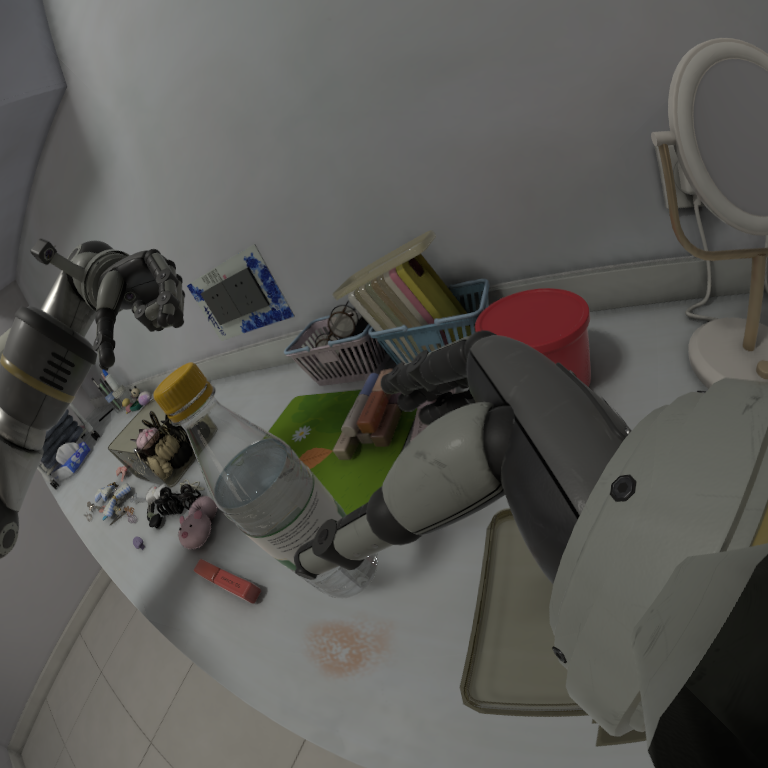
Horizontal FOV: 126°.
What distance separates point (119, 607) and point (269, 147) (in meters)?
2.194

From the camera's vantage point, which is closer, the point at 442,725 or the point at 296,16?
the point at 442,725

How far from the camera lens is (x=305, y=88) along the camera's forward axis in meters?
0.356

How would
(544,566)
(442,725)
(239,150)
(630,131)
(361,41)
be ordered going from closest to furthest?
1. (544,566)
2. (442,725)
3. (630,131)
4. (361,41)
5. (239,150)

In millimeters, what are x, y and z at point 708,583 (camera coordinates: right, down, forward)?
(20, 12, 12)

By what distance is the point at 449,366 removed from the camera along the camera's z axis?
5.10 inches

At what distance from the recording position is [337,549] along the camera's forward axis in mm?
101

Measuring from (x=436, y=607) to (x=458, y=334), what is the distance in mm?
336

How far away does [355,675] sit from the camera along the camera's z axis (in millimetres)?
193

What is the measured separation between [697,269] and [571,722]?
51.7 cm

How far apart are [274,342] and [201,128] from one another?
0.446m

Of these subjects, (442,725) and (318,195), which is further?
(318,195)

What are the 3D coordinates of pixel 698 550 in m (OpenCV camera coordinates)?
(0.032, 0.017, 0.022)

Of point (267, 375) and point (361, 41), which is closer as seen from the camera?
point (361, 41)

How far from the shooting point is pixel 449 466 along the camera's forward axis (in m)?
0.076

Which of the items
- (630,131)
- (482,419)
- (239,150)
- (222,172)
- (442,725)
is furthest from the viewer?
(222,172)

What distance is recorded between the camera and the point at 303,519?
20.1 cm

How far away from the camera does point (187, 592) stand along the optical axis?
30.8 cm

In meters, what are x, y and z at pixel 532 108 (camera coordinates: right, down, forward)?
(0.177, -0.329, 0.299)

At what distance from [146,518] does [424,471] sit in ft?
1.950

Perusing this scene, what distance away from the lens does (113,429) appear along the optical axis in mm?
990

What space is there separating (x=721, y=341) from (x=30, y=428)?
0.735 meters

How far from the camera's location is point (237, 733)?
0.646 meters
